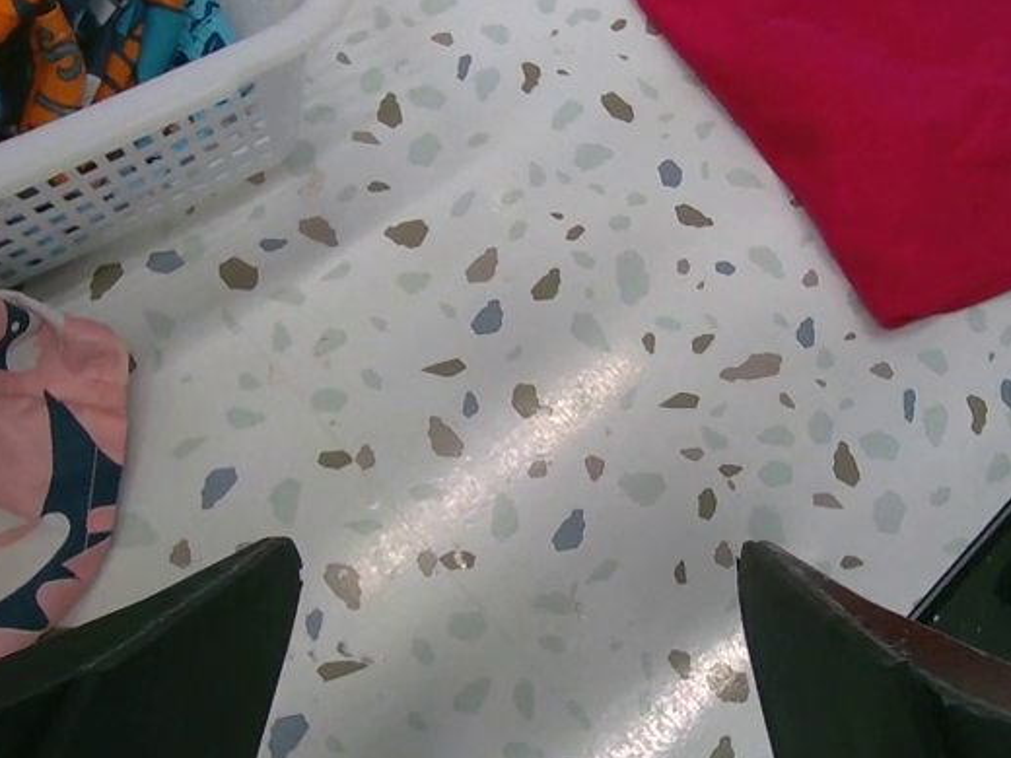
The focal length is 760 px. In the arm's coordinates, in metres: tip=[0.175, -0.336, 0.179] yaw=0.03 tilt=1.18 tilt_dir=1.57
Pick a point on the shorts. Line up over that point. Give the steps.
Shorts: pixel (2, 471)
Going straight down, the gripper lands at: (499, 633)
Offset right in the image ≈ -0.184 m
Offset up in the image ≈ 0.052 m
Image right, in the arm's axes = (cos(yaw), sin(yaw)) = (cos(0.03), sin(0.03)) = (1.000, 0.030)
Image up, in the arm's axes = (-sin(yaw), cos(yaw)) = (-0.030, 1.000)
Move = offset right * image right + offset up * image up = -0.184 * (1.000, 0.030) + 0.052 * (-0.030, 1.000) = (-0.186, 0.046) m
Target = tip + move = (0.175, -0.336) + (-0.186, 0.046) = (-0.011, -0.290) m
Length of the move = sqrt((-0.186)^2 + 0.046^2) = 0.192 m
Already lined up (within 0.02 m)? 0.192 >= 0.02, so no
